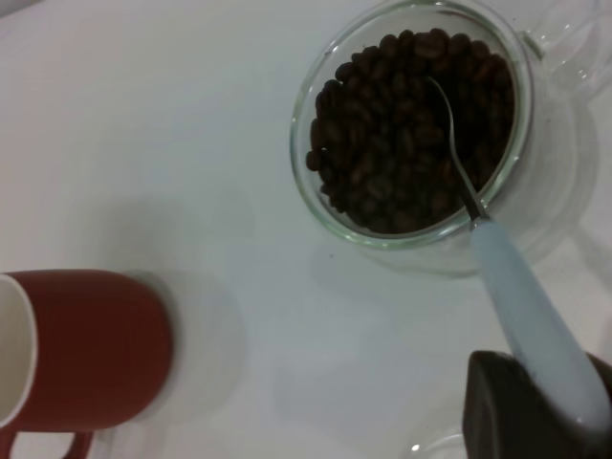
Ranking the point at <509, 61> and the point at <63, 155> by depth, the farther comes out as the point at <63, 155>.
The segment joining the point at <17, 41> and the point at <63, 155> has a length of 14.3 cm.
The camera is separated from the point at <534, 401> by 10.1 cm.
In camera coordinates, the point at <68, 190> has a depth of 43.4 cm.
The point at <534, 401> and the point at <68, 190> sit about 39.9 cm from each other.
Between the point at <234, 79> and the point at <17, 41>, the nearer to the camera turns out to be the point at <234, 79>.
